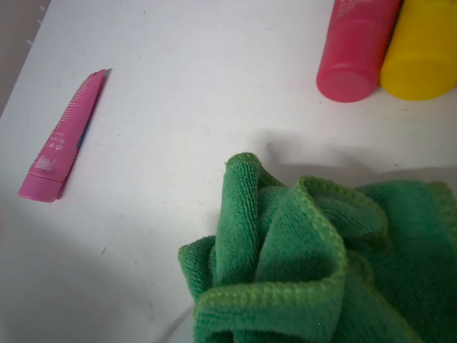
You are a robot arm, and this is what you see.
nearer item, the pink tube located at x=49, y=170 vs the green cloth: The green cloth.
